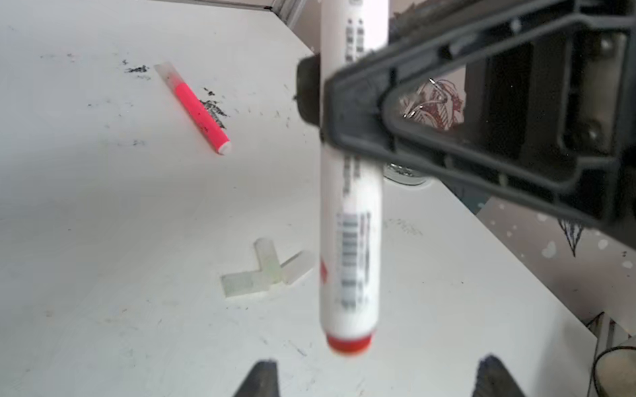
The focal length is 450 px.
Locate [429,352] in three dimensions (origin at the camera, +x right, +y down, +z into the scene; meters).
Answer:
(0.106, 0.131, 0.443)

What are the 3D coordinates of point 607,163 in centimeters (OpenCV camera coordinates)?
(7.6, -0.8, 11.1)

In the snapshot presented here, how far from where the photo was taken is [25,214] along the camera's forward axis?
1.158 ft

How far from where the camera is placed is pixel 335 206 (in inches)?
4.70

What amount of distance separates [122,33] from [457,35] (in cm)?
54.0

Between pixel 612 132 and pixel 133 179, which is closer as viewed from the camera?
pixel 612 132

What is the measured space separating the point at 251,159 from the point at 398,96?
0.412 m

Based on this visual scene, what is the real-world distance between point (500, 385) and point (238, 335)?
303 millimetres

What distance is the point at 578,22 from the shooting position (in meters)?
0.099

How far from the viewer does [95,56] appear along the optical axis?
1.635 ft

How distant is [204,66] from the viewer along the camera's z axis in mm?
582

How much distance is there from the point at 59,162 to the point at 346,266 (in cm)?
34.7

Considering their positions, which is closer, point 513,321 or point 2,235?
point 2,235

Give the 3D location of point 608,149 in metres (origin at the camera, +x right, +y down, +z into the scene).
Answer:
(0.076, -0.012, 0.110)

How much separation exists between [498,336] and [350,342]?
1.417 ft

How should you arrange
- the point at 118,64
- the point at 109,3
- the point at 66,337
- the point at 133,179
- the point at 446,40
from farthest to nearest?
the point at 109,3
the point at 118,64
the point at 133,179
the point at 66,337
the point at 446,40

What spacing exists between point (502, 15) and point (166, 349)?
307mm

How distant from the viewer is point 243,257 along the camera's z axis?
16.43 inches

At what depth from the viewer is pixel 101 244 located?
1.196ft

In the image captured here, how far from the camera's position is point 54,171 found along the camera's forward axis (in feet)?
1.266

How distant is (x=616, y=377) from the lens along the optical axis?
51.0cm

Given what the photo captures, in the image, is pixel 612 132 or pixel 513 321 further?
pixel 513 321

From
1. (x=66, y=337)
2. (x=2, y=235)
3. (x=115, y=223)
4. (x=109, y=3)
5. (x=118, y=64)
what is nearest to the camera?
(x=66, y=337)
